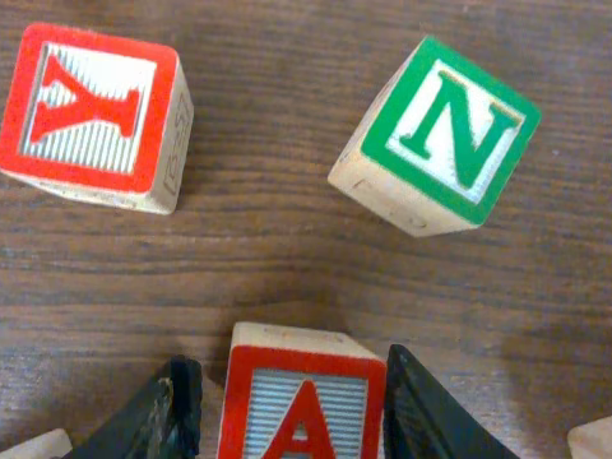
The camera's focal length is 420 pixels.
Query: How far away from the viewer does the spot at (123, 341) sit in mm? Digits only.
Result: 105
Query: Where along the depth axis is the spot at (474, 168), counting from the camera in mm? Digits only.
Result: 88
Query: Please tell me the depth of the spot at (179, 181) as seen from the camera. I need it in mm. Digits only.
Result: 104
